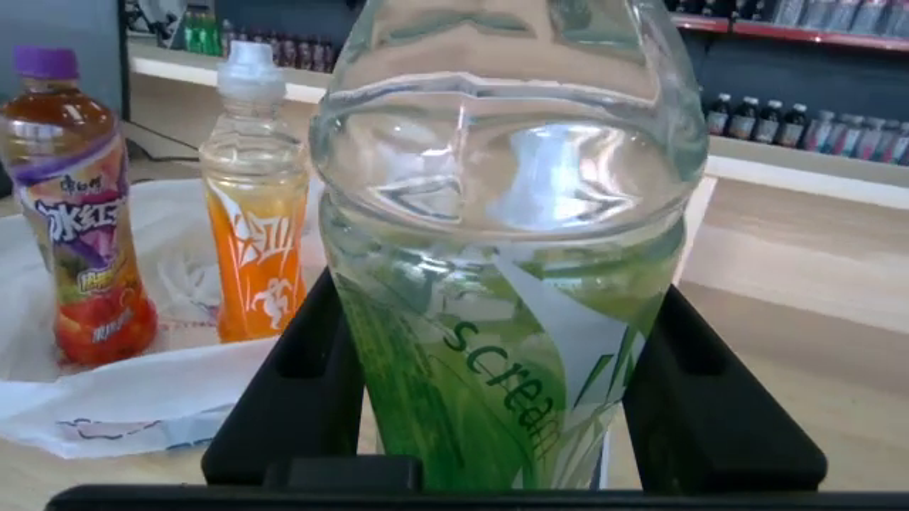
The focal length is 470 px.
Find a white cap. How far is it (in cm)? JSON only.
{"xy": [250, 77], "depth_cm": 27.4}
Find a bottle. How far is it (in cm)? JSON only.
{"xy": [253, 172], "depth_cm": 28.3}
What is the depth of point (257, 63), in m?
0.276
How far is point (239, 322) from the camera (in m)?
0.334
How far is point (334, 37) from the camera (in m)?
2.019
